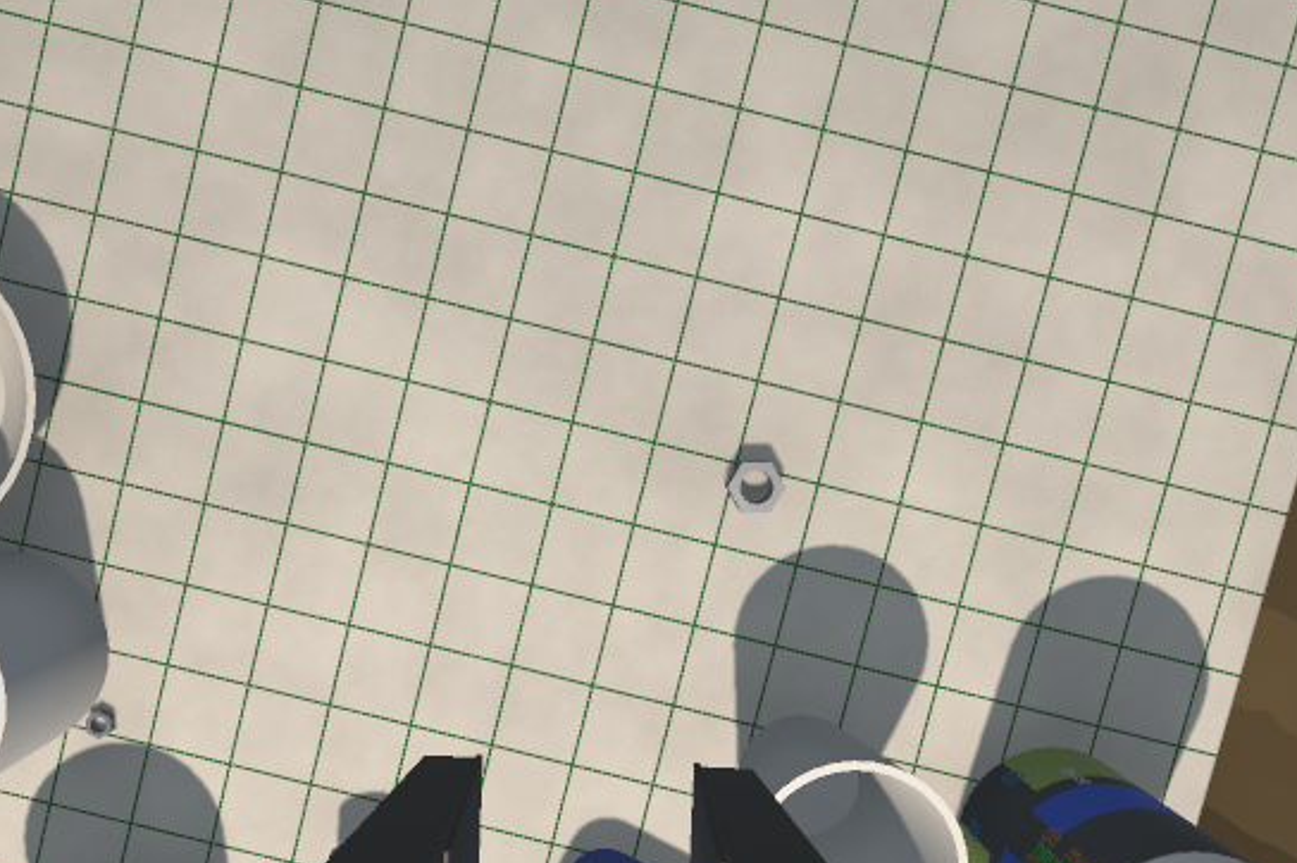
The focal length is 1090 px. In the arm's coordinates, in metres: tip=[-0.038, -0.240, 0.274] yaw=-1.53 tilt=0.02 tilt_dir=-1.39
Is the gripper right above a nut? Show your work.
Nut: at (766, 499)
Spot straight below the gripper: (585, 546)
Gap right in the image: about 0.069 m
Gap up in the image: about 0.022 m
Image right, in the arm's axes = (cos(yaw), sin(yaw)) = (cos(-1.53), sin(-1.53)) = (0.041, -0.999)
Image up, in the arm's axes = (-sin(yaw), cos(yaw)) = (0.999, 0.041)
Move = gap right * image right + gap up * image up = 0.069 * (0.041, -0.999) + 0.022 * (0.999, 0.041) = (0.025, -0.068) m
Goal = tip + move = (-0.038, -0.240) + (0.025, -0.068) = (-0.013, -0.308) m
Length of the move = sqrt(0.025^2 + (-0.068)^2) = 0.072 m
Lined up (within 0.02 m)? 0.072 >= 0.02, so no
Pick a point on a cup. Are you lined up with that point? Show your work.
Cup: at (869, 828)
Spot straight below the gripper: (585, 546)
Gap right in the image: about 0.112 m
Gap up in the image: about -0.100 m
Image right, in the arm's axes = (cos(yaw), sin(yaw)) = (cos(-1.53), sin(-1.53)) = (0.041, -0.999)
Image up, in the arm's axes = (-sin(yaw), cos(yaw)) = (0.999, 0.041)
Move = gap right * image right + gap up * image up = 0.112 * (0.041, -0.999) + (-0.100) * (0.999, 0.041) = (-0.095, -0.116) m
Goal = tip + move = (-0.038, -0.240) + (-0.095, -0.116) = (-0.133, -0.356) m
Length of the move = sqrt((-0.095)^2 + (-0.116)^2) = 0.150 m
Lined up (within 0.02 m)? 0.150 >= 0.02, so no
